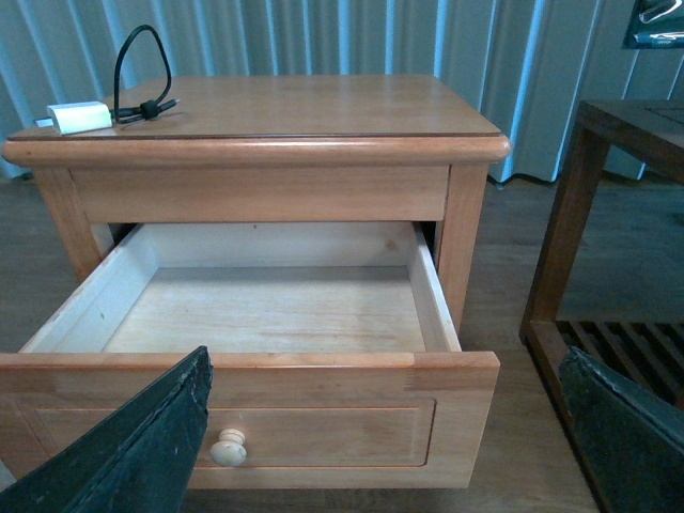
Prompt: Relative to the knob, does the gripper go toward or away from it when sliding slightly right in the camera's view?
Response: away from

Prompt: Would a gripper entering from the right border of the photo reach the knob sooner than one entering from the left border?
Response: no

